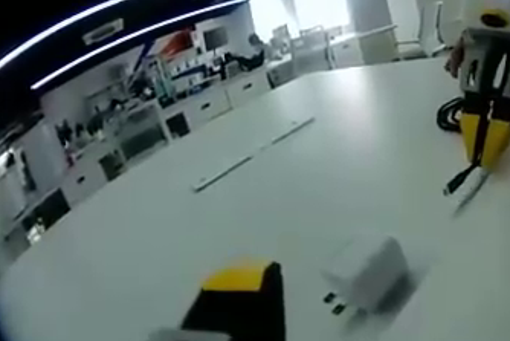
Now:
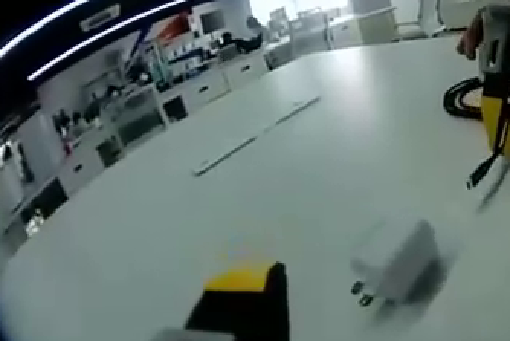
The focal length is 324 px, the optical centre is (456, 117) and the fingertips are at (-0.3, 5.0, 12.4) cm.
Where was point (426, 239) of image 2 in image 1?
[394, 255]
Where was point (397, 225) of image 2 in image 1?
[365, 243]
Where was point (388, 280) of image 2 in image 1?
[358, 292]
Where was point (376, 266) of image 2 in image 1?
[346, 280]
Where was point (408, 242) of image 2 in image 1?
[375, 258]
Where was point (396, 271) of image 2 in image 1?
[364, 284]
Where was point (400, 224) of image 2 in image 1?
[367, 241]
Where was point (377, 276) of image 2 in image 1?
[347, 288]
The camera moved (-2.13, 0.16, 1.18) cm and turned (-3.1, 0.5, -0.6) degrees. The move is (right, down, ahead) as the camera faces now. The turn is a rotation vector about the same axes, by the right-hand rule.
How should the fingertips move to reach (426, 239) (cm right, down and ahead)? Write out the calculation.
In image 1: (394, 255)
Lens distortion: too large to triangulate
Estimated depth ≈ 18.9 cm
Right of the camera ≈ -1.8 cm
Down from the camera ≈ 7.5 cm
From the fingertips = (right, down, depth) − fingertips = (-1.8, 7.5, 18.9) − (-0.3, 5.0, 12.4) = (-1.5, 2.5, 6.5) cm
Between the fingers? no
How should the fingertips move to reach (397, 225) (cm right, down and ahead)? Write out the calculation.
In image 1: (365, 243)
Lens distortion: too large to triangulate
Estimated depth ≈ 18.7 cm
Right of the camera ≈ -3.5 cm
Down from the camera ≈ 6.6 cm
From the fingertips = (right, down, depth) − fingertips = (-3.5, 6.6, 18.7) − (-0.3, 5.0, 12.4) = (-3.2, 1.6, 6.3) cm
Between the fingers? no
